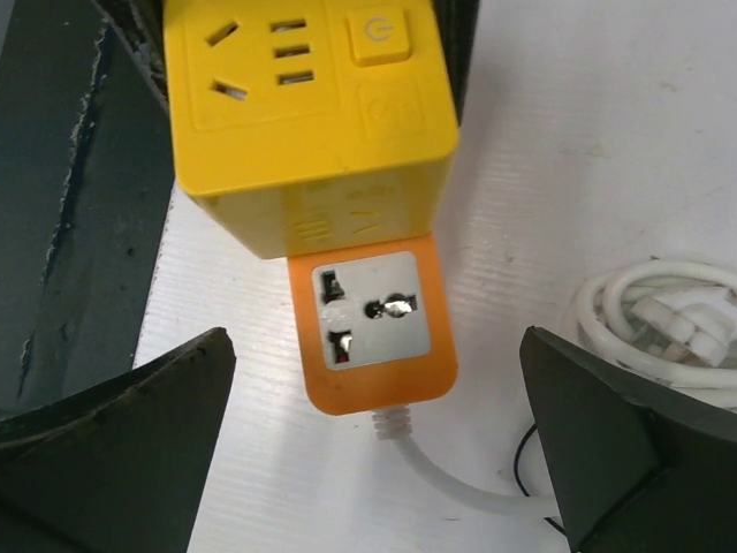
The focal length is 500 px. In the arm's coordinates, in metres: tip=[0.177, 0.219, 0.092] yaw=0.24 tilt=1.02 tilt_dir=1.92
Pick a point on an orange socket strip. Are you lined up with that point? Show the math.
Orange socket strip: pixel (416, 379)
Going straight down, the gripper lands at: (382, 340)
Gap right in the picture ≈ 0.010 m
Gap up in the picture ≈ -0.012 m
Picture right, in the arm's axes = (cos(yaw), sin(yaw)) = (cos(0.24), sin(0.24)) = (0.971, 0.238)
Picture up, in the arm's axes = (-sin(yaw), cos(yaw)) = (-0.238, 0.971)
Move = gap right × picture right + gap up × picture up = 0.010 × (0.971, 0.238) + (-0.012) × (-0.238, 0.971) = (0.013, -0.009) m
Target = tip + move = (0.177, 0.219) + (0.013, -0.009) = (0.190, 0.210) m
Distance to move = √(0.013² + (-0.009)²) = 0.016 m
Lined up (within 0.02 m)? 0.016 < 0.02, so yes
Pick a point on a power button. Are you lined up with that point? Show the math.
Power button: pixel (379, 28)
Going straight down, the gripper lands at: (382, 340)
Gap right in the picture ≈ 0.011 m
Gap up in the picture ≈ 0.066 m
Picture right, in the arm's axes = (cos(yaw), sin(yaw)) = (cos(0.24), sin(0.24)) = (0.971, 0.238)
Picture up, in the arm's axes = (-sin(yaw), cos(yaw)) = (-0.238, 0.971)
Move = gap right × picture right + gap up × picture up = 0.011 × (0.971, 0.238) + 0.066 × (-0.238, 0.971) = (-0.005, 0.067) m
Target = tip + move = (0.177, 0.219) + (-0.005, 0.067) = (0.172, 0.286) m
Distance to move = √((-0.005)² + 0.067²) = 0.067 m
Lined up (within 0.02 m)? 0.067 ≥ 0.02, so no
